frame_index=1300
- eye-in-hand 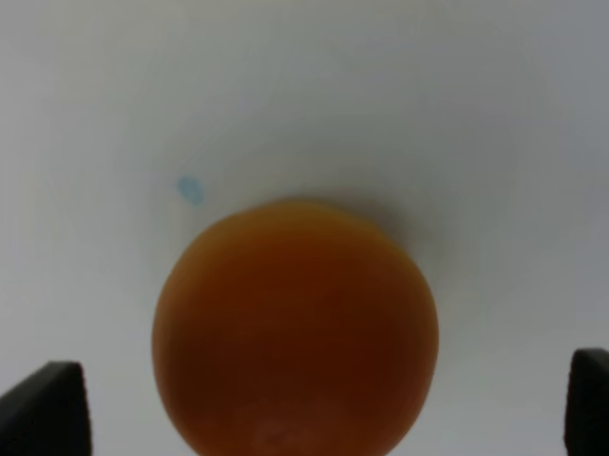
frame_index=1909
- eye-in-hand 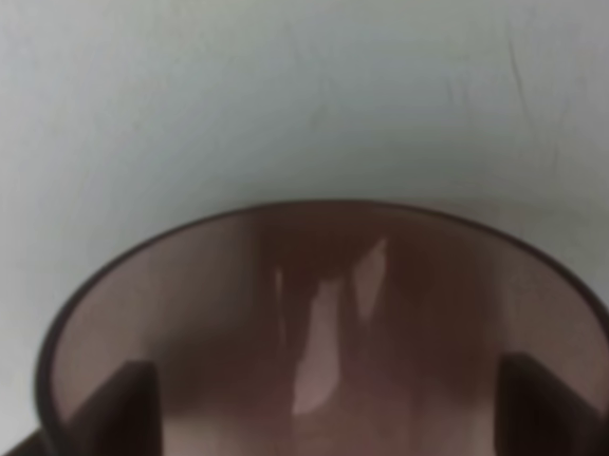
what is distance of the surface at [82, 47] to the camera ~9.7 cm
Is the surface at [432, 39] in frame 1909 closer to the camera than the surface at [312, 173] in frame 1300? Yes
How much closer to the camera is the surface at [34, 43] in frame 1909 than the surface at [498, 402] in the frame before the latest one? 8.6 cm
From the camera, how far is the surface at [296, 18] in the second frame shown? ~9.6 cm
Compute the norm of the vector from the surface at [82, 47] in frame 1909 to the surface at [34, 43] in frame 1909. ~0.7 cm
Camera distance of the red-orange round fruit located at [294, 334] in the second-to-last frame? ~12.6 cm
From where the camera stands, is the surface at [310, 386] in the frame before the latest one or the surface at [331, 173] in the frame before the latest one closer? The surface at [310, 386] in the frame before the latest one
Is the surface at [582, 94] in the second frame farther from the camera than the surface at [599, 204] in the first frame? No
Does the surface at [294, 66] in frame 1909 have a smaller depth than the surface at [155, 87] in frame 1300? Yes
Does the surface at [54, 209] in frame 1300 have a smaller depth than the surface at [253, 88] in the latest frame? No
